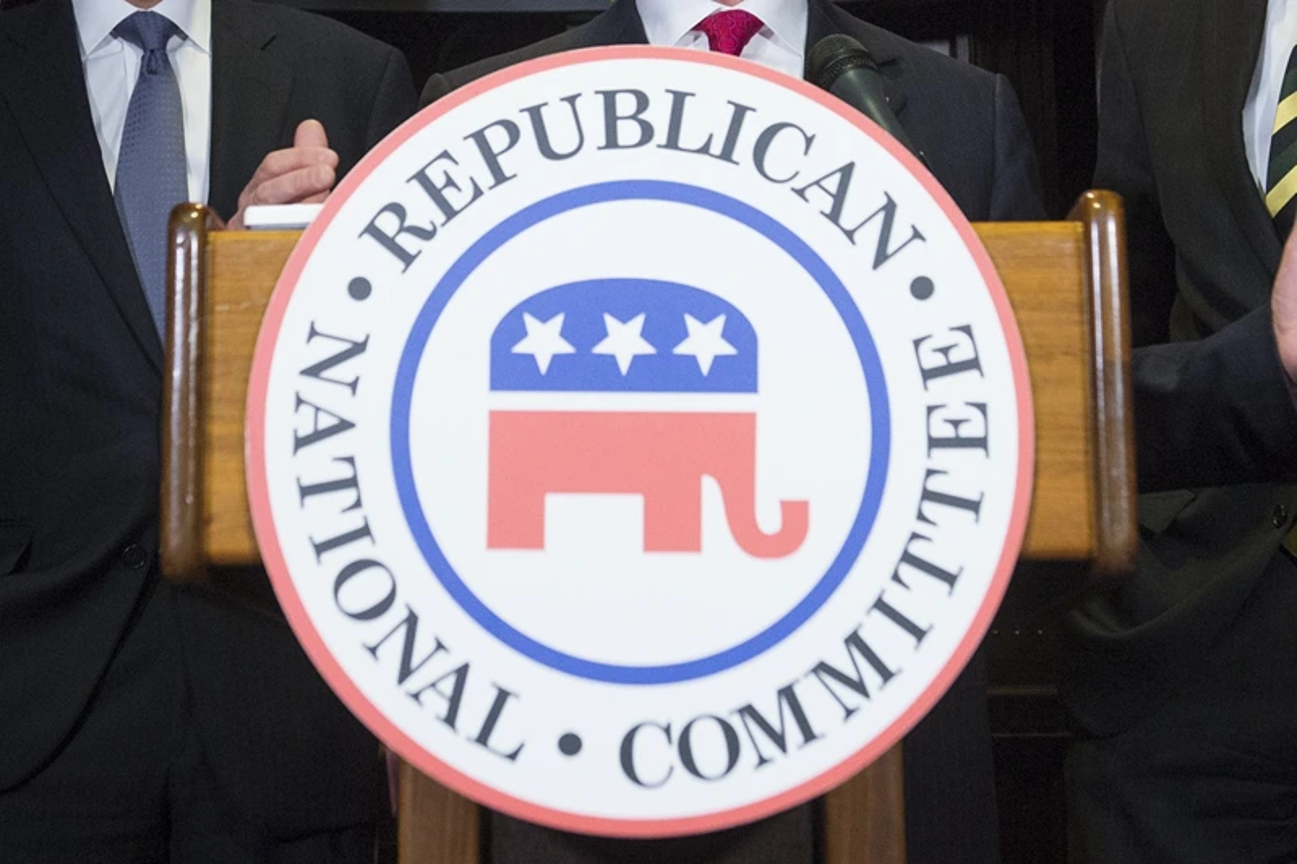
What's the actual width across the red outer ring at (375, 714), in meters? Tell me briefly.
Somewhere near 0.43 metres.
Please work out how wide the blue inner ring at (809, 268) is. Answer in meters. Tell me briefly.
Best guess: 0.27 metres.
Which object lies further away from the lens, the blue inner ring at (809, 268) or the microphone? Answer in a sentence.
My answer is the microphone.
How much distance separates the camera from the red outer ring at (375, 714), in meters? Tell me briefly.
Around 1.19 metres.
